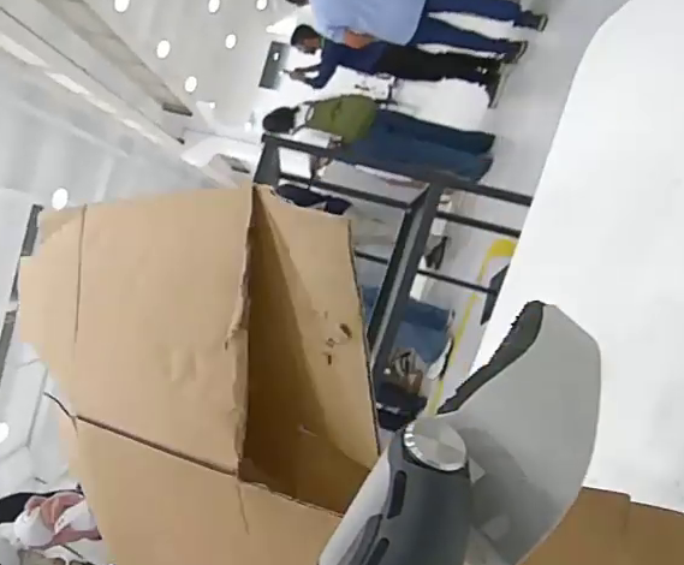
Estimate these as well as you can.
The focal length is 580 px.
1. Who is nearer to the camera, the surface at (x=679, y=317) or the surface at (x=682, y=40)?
The surface at (x=679, y=317)
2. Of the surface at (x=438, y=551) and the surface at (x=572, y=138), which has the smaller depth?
The surface at (x=438, y=551)
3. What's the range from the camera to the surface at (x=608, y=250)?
502 millimetres
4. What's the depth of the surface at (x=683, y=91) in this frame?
451 millimetres
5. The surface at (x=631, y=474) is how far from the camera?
384 millimetres
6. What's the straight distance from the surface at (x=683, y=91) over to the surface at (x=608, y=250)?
117 millimetres
